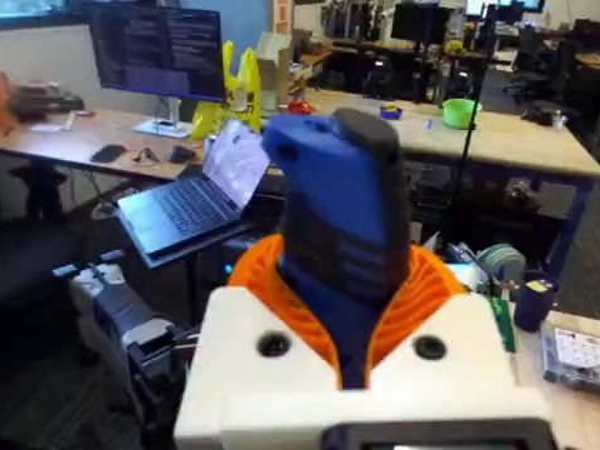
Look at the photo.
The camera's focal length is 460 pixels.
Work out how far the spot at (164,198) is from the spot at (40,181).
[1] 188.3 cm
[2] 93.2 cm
[2]

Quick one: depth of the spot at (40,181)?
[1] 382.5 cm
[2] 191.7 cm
[2]

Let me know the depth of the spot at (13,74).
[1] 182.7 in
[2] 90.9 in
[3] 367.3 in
[2]

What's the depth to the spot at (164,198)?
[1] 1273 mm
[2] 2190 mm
[1]

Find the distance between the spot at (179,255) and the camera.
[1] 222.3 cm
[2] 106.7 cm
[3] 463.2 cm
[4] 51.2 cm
[2]

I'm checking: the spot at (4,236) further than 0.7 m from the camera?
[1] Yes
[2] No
[1]

